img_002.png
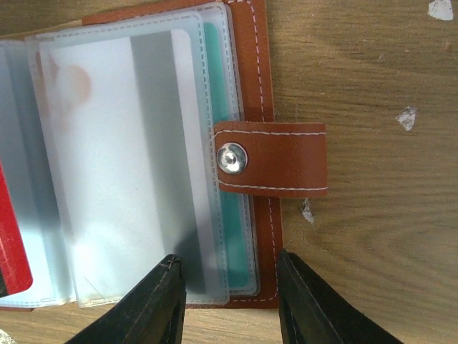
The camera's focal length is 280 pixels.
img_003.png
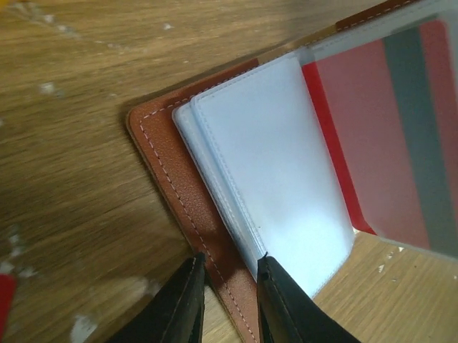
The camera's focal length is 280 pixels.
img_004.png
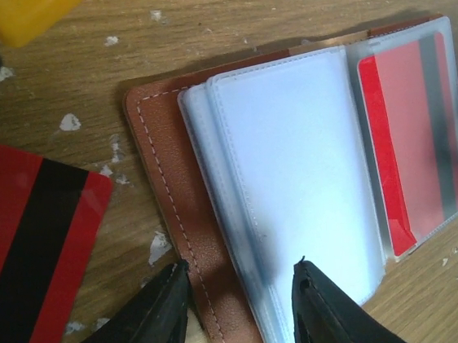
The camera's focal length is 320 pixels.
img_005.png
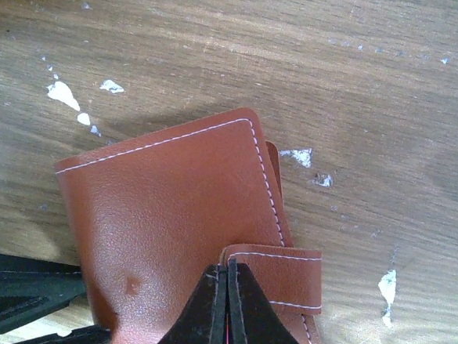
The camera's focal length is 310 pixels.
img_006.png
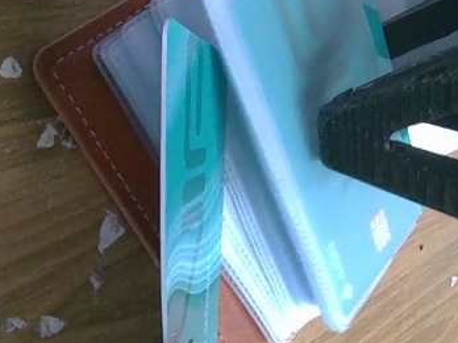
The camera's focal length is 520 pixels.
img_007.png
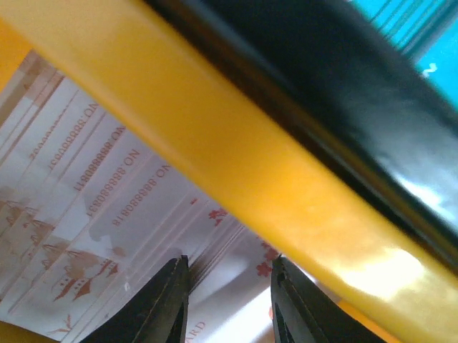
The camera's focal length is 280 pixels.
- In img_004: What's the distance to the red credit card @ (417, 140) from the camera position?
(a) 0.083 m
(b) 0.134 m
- b
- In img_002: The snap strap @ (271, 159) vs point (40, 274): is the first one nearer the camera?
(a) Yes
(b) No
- a
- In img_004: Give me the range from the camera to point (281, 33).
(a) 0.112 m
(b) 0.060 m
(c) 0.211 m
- a
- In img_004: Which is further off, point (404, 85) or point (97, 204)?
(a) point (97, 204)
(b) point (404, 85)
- b
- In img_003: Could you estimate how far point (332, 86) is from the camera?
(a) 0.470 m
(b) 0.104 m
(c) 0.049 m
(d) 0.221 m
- b
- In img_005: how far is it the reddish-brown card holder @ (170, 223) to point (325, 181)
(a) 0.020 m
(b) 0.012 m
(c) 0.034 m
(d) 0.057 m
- d
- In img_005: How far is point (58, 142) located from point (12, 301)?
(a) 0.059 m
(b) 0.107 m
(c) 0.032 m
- a
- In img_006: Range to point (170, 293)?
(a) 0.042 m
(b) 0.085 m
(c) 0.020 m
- b
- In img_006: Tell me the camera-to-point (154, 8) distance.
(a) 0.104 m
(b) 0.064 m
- a
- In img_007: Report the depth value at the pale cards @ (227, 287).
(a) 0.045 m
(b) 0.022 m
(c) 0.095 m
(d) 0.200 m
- c
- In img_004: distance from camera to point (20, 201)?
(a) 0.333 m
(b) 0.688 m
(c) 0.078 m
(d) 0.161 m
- c
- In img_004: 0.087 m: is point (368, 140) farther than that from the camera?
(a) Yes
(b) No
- a
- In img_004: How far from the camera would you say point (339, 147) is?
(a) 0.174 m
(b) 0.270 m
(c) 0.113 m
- c
